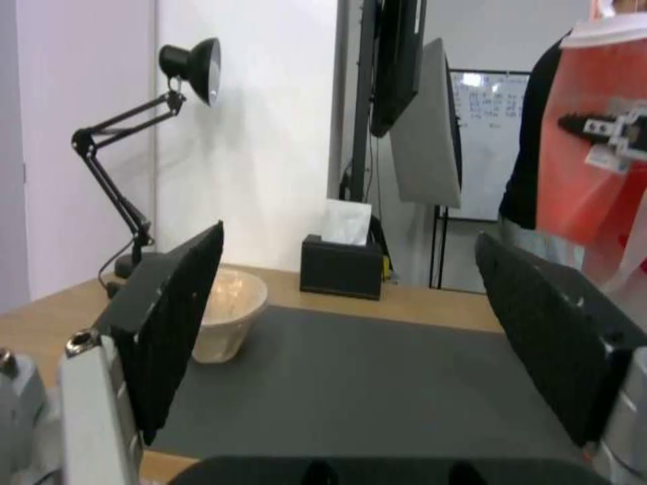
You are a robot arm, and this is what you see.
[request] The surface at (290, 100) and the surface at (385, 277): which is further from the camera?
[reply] surface at (385, 277)
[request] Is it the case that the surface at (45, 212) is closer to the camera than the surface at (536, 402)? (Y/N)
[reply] N.
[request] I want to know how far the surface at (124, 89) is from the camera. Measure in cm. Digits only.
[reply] 95.8
